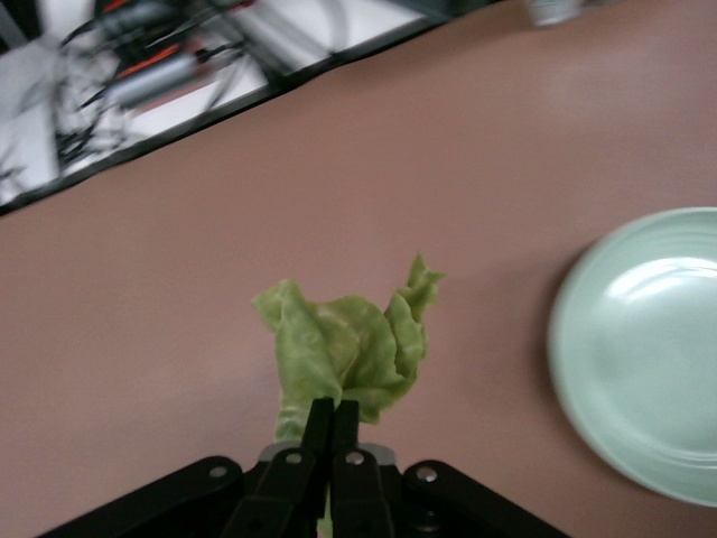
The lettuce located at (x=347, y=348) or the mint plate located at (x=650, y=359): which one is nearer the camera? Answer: The lettuce.
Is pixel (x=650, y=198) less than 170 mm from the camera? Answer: No.
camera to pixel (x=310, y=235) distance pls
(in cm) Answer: Roughly 37.2 cm.
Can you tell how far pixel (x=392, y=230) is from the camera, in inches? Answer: Roughly 14.1 in.
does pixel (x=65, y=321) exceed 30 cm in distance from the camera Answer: Yes.
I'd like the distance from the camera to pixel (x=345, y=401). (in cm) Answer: Roughly 15.6 cm.
